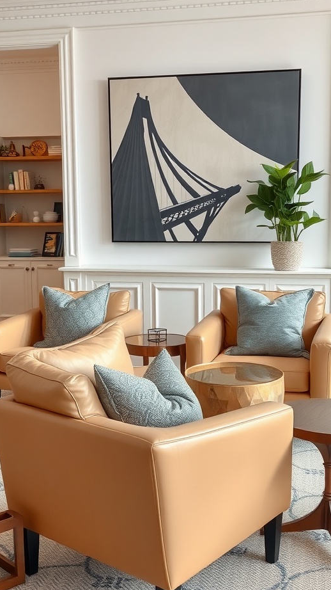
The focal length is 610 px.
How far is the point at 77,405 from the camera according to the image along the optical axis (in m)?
1.84

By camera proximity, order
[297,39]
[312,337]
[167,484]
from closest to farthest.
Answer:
[167,484] → [312,337] → [297,39]

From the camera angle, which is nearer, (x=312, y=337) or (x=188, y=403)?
(x=188, y=403)

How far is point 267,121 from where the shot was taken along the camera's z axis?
14.8ft

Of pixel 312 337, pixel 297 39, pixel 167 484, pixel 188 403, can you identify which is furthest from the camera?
pixel 297 39

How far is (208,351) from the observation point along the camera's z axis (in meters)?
3.48

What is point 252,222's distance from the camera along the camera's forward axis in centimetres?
467

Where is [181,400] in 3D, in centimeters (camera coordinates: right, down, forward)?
(5, 35, 199)

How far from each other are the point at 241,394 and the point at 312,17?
325 cm

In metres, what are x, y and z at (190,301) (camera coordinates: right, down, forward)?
(0.19, 0.05, 4.64)

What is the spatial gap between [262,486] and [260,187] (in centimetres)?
281

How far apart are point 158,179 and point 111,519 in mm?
3350

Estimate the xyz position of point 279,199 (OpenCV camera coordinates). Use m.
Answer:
(0.81, -0.67, 4.30)

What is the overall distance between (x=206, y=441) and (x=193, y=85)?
3498 mm

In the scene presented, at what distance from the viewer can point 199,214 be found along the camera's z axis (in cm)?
472

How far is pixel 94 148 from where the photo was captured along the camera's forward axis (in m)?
4.86

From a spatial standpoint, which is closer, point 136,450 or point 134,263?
point 136,450

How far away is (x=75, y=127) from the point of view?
190 inches

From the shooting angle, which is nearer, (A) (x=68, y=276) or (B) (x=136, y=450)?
(B) (x=136, y=450)

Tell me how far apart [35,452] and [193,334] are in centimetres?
160

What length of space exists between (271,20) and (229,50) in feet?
1.20

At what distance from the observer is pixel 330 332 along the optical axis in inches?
132

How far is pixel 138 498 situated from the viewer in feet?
5.48
